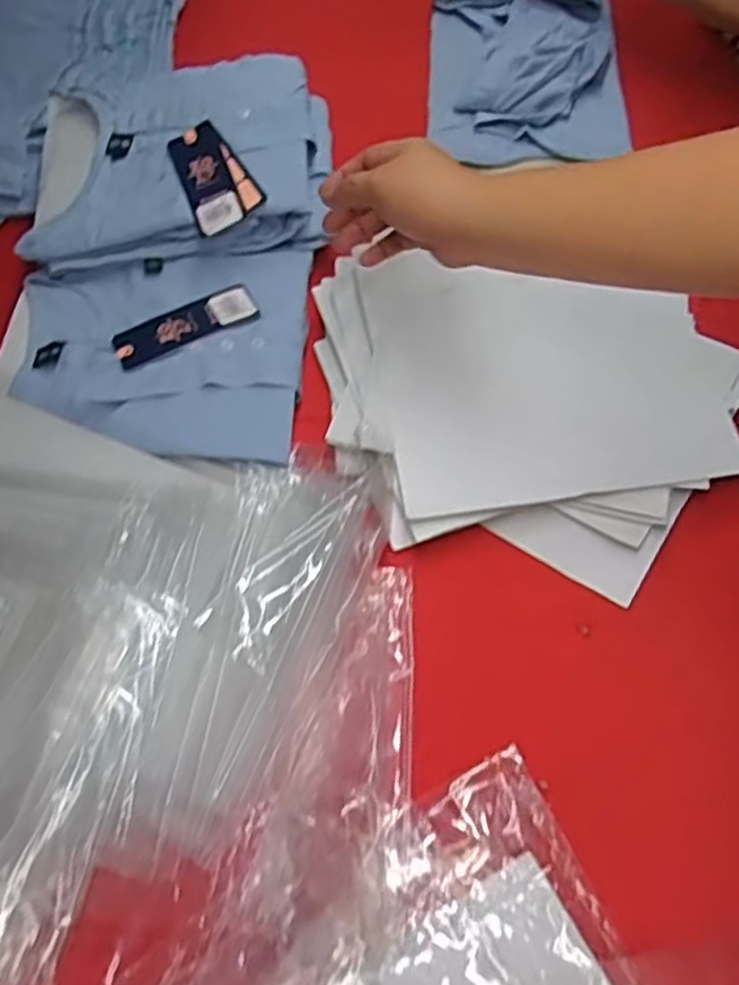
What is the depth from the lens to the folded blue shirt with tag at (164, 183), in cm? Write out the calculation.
Edge pixels: (16, 245), (323, 217)
Real size across the line of sight ≈ 28.6 cm
Apparent size = √((323 - 16)² + (245 - 217)²) = 308 px
Focal length ≈ 760 px
Depth = focal length · real size / apparent size = 760 · 28.6 / 308 = 70.6 cm
